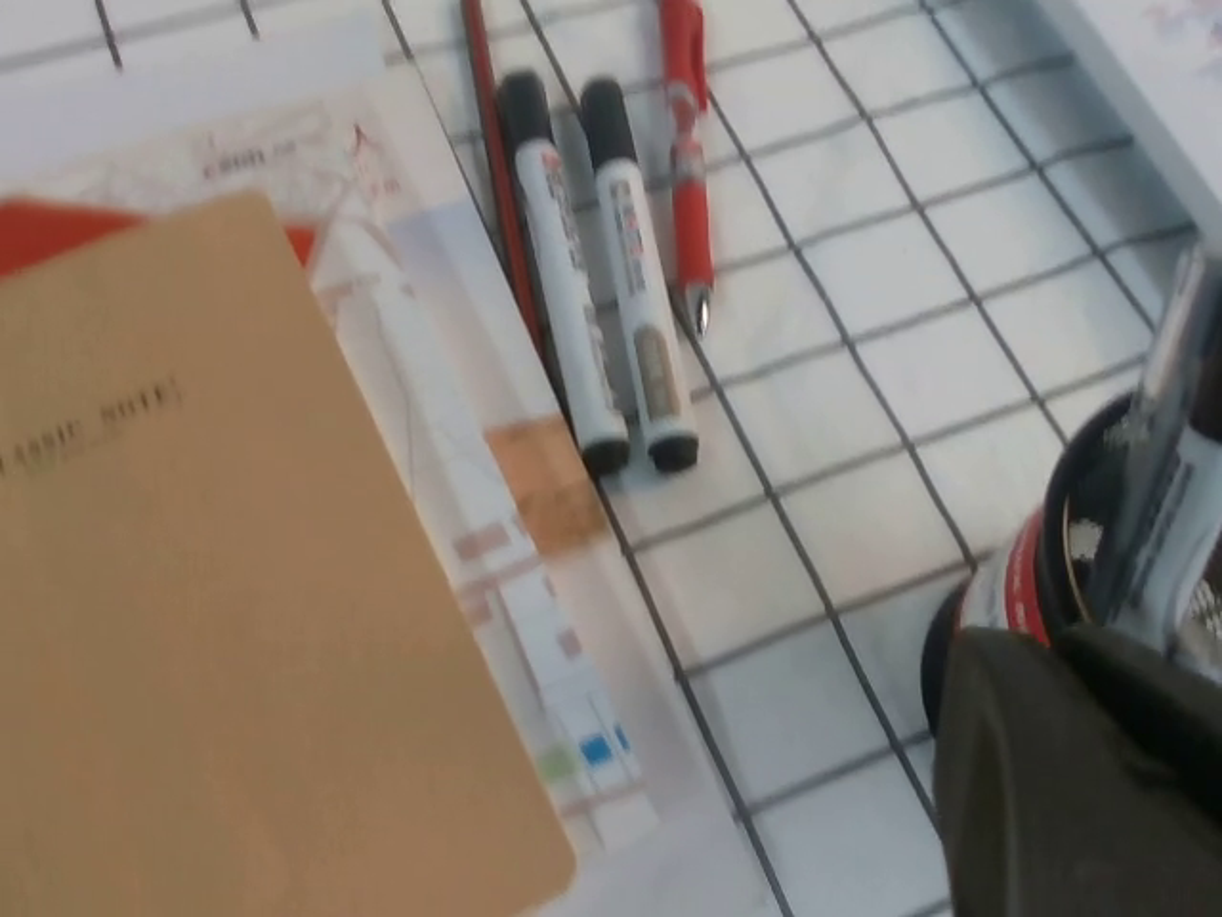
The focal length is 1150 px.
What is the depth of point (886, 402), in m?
0.36
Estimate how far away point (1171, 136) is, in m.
0.38
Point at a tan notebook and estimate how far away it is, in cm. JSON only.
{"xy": [256, 725], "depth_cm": 27.8}
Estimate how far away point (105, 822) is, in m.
0.27
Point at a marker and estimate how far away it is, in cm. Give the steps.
Position in the image: (663, 402)
Edge pixels: (614, 280), (661, 270)
Apparent size = sqrt((661 - 614)^2 + (280 - 270)^2) = 48 px
Actual size ≈ 1.5 cm
Depth = focal length * actual size / apparent size = 1150 * 1.5 / 48 = 35.9 cm
